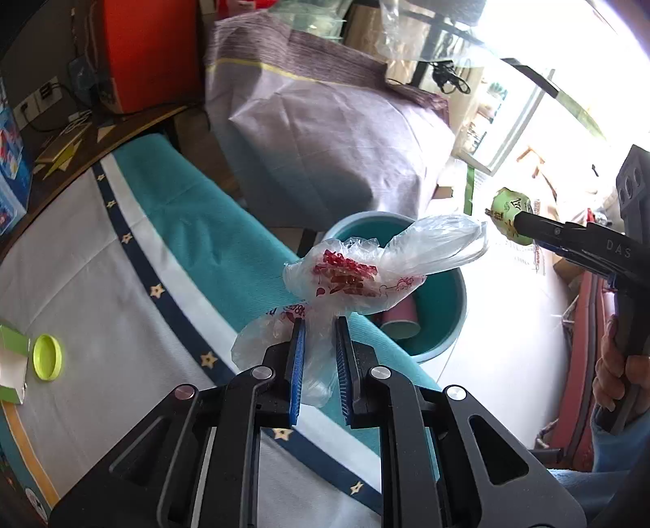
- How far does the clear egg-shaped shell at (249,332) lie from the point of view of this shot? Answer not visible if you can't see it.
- not visible
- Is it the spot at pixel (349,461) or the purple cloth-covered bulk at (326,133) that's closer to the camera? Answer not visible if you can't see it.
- Closer: the spot at pixel (349,461)
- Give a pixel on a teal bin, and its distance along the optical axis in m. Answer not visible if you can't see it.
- (427,353), 0.273 m
